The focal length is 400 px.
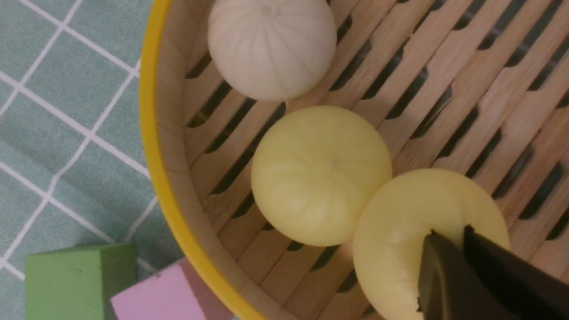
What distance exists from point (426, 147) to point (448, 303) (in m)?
0.10

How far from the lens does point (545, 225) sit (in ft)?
0.56

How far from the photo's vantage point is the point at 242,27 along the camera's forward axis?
0.484 feet

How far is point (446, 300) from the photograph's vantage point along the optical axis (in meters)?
0.08

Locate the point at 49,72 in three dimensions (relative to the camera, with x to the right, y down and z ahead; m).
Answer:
(-0.127, -0.050, 0.211)

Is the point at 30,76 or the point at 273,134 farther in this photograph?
the point at 30,76

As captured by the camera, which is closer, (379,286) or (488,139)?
(379,286)

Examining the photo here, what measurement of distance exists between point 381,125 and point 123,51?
0.445 feet

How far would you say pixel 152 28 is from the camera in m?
0.15

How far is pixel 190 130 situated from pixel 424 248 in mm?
112

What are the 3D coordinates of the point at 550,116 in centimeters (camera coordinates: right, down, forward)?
(11.2, -2.2, 17.6)

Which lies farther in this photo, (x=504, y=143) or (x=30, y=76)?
(x=30, y=76)

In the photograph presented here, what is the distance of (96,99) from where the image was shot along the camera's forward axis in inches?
8.15

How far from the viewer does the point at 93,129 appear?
20.6 centimetres

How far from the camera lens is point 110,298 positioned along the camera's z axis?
0.17 m

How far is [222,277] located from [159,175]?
4.2 cm

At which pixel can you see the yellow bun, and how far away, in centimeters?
(399, 222), 11.8 centimeters

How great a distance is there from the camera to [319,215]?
0.454 feet
